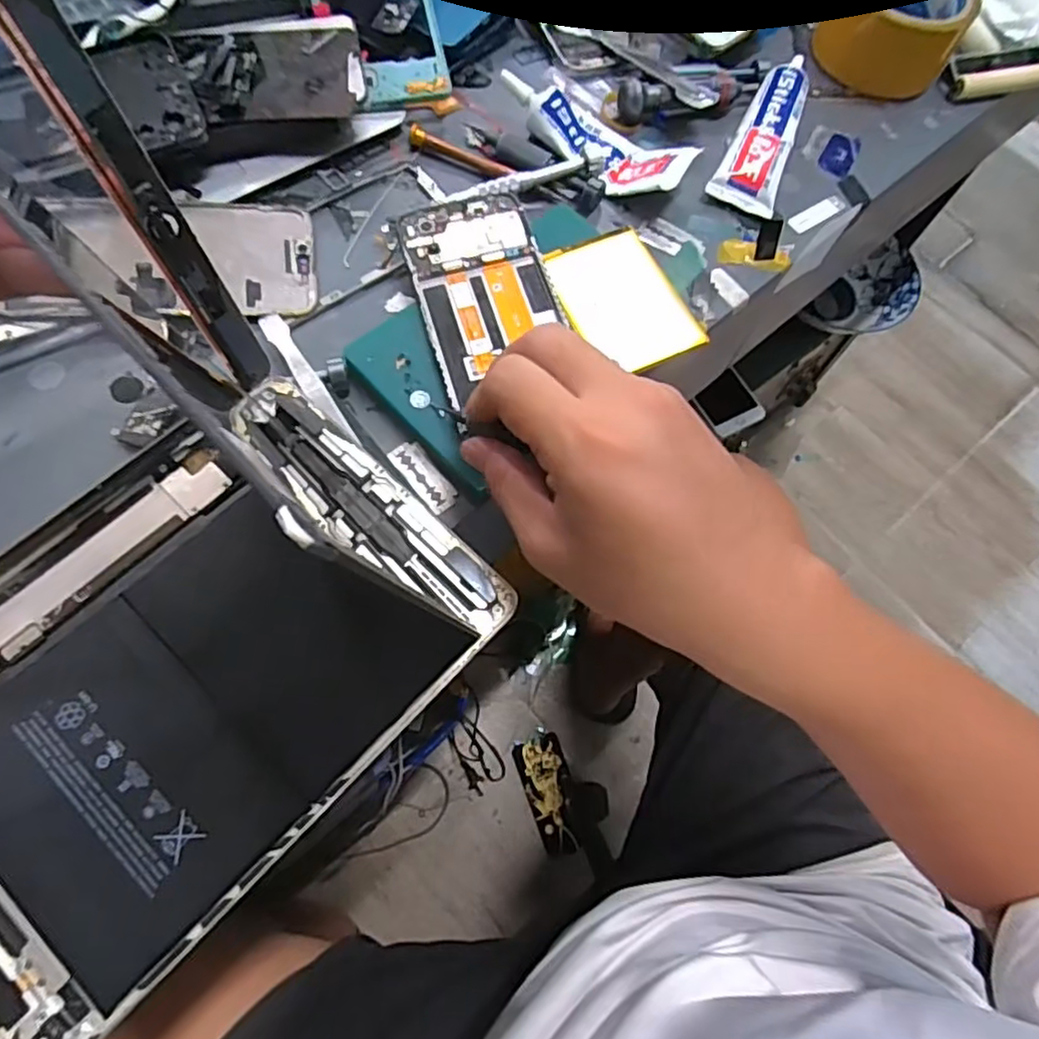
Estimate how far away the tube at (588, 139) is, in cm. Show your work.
Endpoints: (500, 74), (693, 161)
Real size ≈ 13.1 cm
Size in the image = √((693 - 500)² + (161 - 74)²) = 212 px
Focal length ≈ 670 px
Distance = focal length × real size / size in the image = 670 × 13.1 / 212 = 41.4 cm
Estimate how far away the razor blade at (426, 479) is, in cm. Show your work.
Endpoints: (398, 445), (450, 508)
Real size ≈ 4.2 cm
Size in the image = √((450 - 398)² + (508 - 445)²) = 82 px
Distance = focal length × real size / size in the image = 670 × 4.2 / 82 = 34.3 cm
